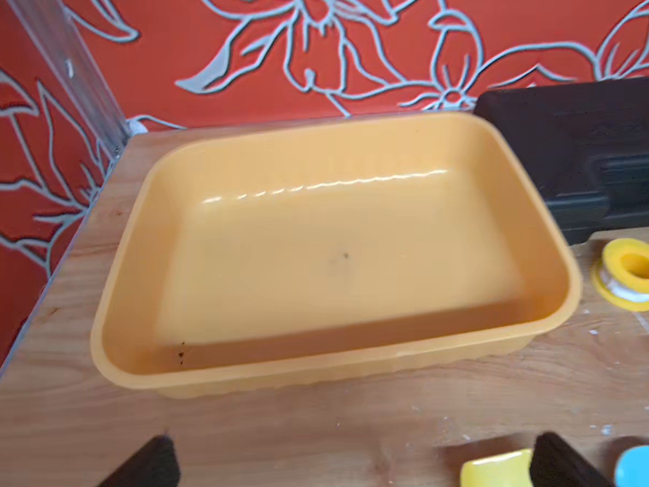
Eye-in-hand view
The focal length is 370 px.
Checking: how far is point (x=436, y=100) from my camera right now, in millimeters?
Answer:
539 millimeters
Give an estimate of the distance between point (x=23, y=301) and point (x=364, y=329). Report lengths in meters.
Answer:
0.357 meters
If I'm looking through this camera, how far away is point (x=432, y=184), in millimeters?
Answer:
415 millimeters
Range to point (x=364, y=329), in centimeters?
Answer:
31.9 centimeters
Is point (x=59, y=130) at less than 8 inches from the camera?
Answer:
no
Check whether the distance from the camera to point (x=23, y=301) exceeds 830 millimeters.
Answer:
no
